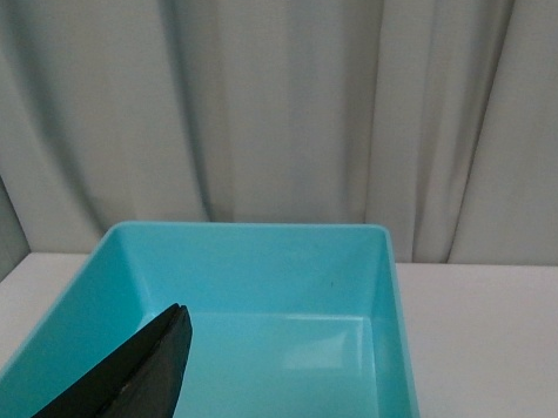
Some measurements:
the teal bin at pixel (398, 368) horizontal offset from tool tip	right: 35 millimeters
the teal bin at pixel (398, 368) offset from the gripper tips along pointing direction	125 millimeters
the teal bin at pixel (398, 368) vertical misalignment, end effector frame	down: 161 millimeters
